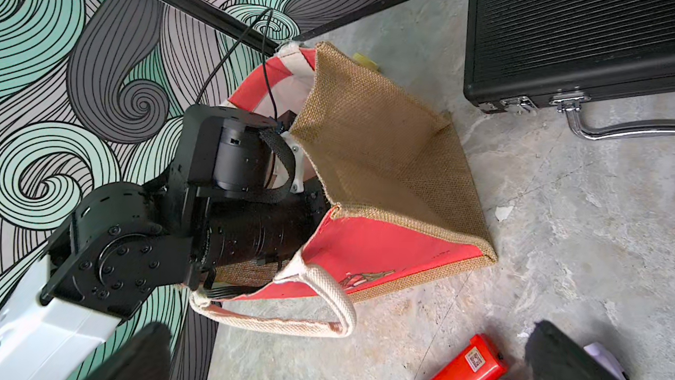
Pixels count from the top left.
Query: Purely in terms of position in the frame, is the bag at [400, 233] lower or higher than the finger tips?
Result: higher
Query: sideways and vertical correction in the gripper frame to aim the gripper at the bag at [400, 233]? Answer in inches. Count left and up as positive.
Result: -2.0, -4.9
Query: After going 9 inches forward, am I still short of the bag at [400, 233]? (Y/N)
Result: N
